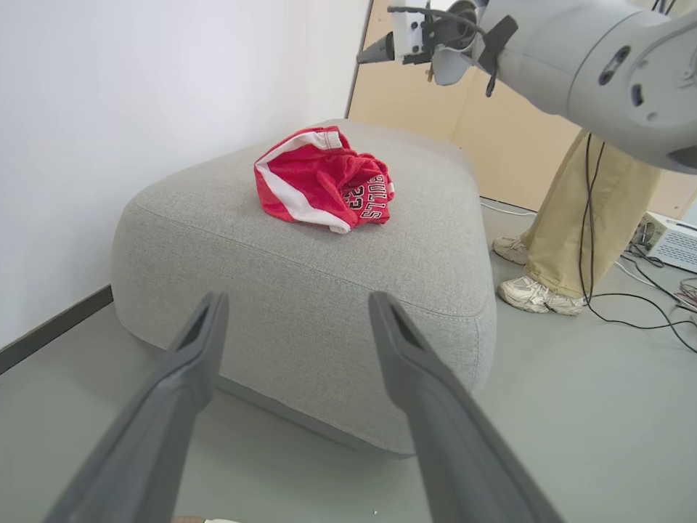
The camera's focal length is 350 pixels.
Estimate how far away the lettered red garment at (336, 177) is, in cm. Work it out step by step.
Real size: about 17.6 cm
Endpoints: (260, 198), (385, 165)
Size in the image = sqrt((385 - 260)^2 + (198 - 165)^2) = 129 px
Depth = focal length * real size / size in the image = 350 * 17.6 / 129 = 47.8 cm
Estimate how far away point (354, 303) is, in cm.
42.2
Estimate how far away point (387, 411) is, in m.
0.46
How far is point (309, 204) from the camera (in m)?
0.48
